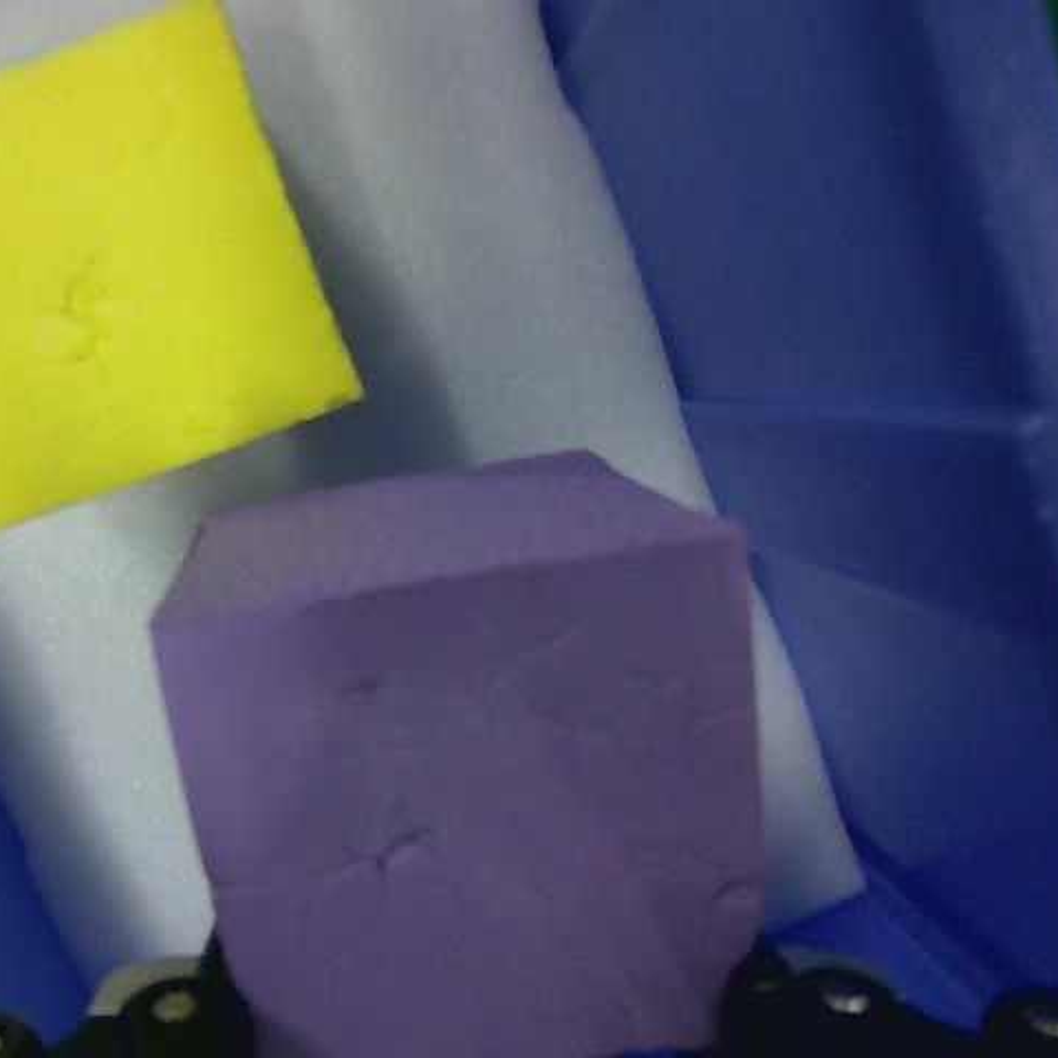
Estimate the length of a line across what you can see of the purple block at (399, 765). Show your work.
Real size ≈ 5.8 cm
Edge pixels: (187, 778), (755, 745)
Apparent size = √((755 - 187)² + (778 - 745)²) = 569 px
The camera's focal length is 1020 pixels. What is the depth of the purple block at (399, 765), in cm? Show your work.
Depth = focal length × real size / apparent size = 1020 × 5.8 / 569 = 10.4 cm
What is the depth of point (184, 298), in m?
0.147
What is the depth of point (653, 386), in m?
0.215
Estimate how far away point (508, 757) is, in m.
0.102
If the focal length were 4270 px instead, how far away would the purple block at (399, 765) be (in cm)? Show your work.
Depth = focal length × real size / apparent size = 4270 × 5.8 / 569 = 43.5 cm
